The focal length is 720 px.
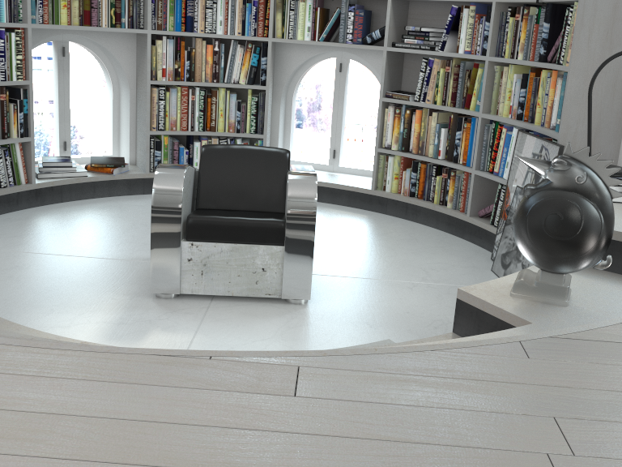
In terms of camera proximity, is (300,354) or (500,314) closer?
(300,354)

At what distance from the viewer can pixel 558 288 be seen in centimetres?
249

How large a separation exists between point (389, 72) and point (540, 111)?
1437 mm

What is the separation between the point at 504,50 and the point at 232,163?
201 cm

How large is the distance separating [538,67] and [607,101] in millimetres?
678

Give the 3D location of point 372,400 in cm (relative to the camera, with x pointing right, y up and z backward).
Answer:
(12, -33, -145)

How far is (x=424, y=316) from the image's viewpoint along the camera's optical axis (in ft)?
12.1

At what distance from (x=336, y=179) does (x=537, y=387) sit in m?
4.48

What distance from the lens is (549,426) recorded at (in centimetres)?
139

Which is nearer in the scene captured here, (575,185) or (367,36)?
(575,185)

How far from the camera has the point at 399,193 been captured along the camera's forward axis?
18.4 feet

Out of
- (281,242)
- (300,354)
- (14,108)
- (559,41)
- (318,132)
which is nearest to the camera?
(300,354)

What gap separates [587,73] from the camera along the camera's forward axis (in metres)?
3.87

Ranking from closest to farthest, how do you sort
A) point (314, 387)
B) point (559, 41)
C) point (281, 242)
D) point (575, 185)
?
point (314, 387)
point (575, 185)
point (281, 242)
point (559, 41)

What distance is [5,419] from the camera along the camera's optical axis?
4.27 feet

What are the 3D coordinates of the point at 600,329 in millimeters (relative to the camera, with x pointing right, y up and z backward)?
(755, -250, -1875)

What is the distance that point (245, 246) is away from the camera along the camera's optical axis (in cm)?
363

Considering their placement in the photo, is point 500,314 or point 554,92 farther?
point 554,92

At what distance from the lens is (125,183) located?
5.64 metres

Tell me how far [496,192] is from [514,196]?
0.77m

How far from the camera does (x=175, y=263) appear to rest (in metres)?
3.63

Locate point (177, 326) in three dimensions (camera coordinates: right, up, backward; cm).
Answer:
(-62, -43, -339)

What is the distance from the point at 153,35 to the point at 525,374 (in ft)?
15.9
